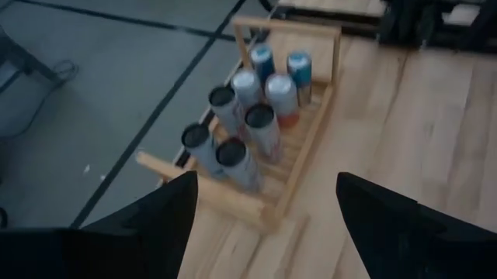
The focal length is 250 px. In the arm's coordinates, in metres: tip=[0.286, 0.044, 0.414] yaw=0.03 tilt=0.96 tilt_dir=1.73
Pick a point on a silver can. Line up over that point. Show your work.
Silver can: pixel (261, 122)
Going straight down, the gripper lands: below the picture
Gap right in the picture ≈ -0.036 m
Gap up in the picture ≈ 0.229 m
Picture right, in the arm's axes = (cos(yaw), sin(yaw)) = (cos(0.03), sin(0.03)) = (1.000, 0.030)
Picture up, in the arm's axes = (-sin(yaw), cos(yaw)) = (-0.030, 1.000)
Move = gap right × picture right + gap up × picture up = -0.036 × (1.000, 0.030) + 0.229 × (-0.030, 1.000) = (-0.043, 0.228) m
Goal = tip + move = (0.286, 0.044) + (-0.043, 0.228) = (0.243, 0.272) m
Length of the move = √((-0.043)² + 0.228²) = 0.232 m
Lined up before moving (within 0.02 m)? 0.232 ≥ 0.02, so no
